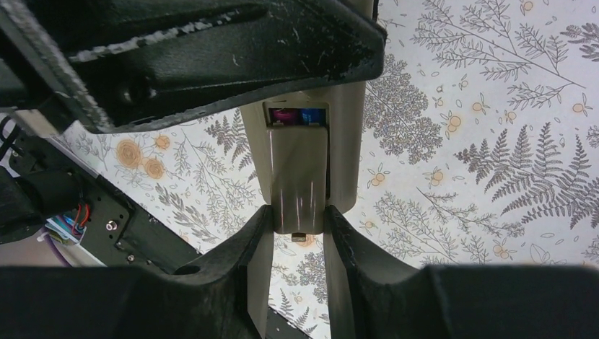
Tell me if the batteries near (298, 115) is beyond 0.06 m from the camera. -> Yep
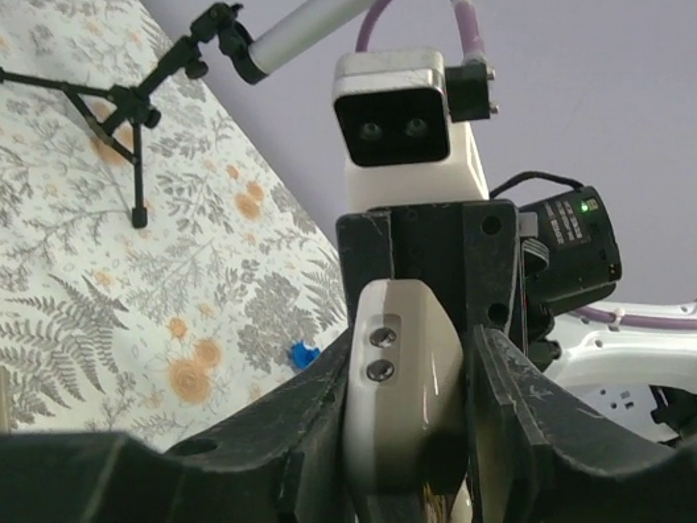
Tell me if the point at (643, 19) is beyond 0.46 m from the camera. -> Yep
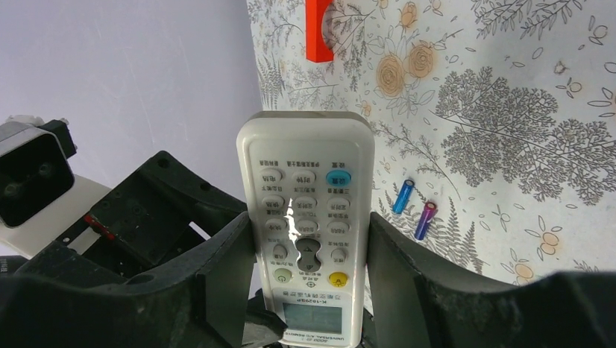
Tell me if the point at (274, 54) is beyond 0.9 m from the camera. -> Nope
